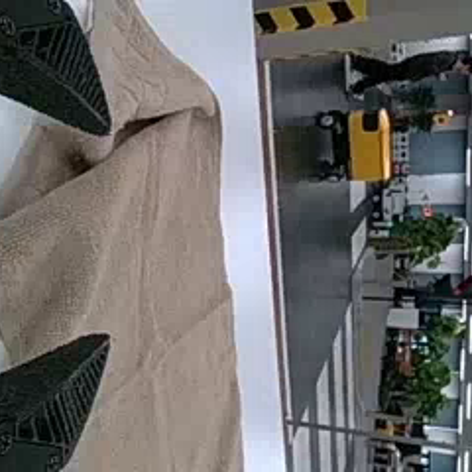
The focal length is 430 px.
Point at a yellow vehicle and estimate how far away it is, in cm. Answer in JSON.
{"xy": [360, 128], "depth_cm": 447.7}
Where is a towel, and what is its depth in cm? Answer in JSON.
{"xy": [91, 256], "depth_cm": 29.7}
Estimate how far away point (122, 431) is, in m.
0.359
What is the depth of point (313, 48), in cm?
260.2
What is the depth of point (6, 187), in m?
0.256
